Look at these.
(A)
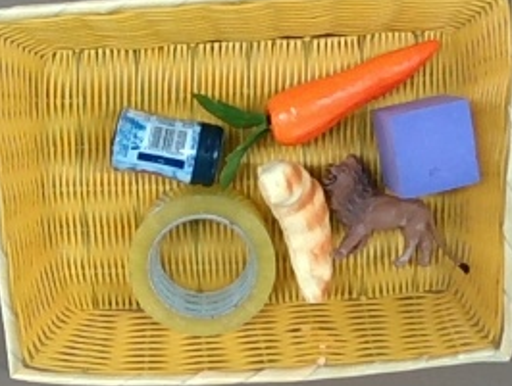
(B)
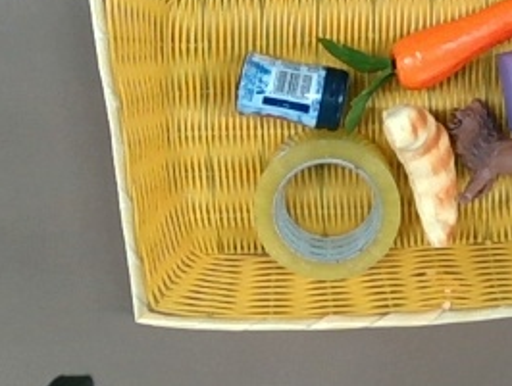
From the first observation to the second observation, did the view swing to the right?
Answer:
No.
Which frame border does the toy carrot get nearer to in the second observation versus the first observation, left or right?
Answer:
Right.
